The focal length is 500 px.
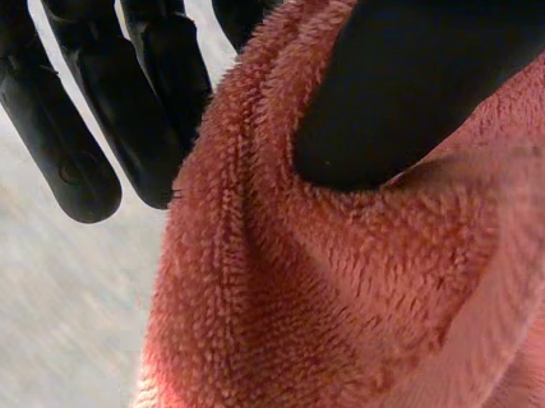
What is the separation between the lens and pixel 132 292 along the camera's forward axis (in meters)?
0.669

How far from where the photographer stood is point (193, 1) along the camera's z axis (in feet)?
2.263

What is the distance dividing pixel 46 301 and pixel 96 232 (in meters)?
0.111

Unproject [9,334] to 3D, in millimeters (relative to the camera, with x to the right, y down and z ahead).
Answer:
(-340, 170, 613)

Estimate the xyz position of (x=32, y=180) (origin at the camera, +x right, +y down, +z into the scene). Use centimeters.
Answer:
(-30.9, -3.1, 61.9)

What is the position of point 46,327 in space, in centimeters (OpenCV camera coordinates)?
(-29.7, 16.2, 62.9)

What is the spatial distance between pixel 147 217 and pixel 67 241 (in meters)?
0.110

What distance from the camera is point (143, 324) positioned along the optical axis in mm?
676

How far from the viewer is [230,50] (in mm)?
711

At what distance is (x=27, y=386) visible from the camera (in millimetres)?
623

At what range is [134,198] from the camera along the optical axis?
667 millimetres

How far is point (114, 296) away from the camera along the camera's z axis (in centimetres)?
66.0

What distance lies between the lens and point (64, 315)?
0.638 metres

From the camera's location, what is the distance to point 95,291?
0.651 m
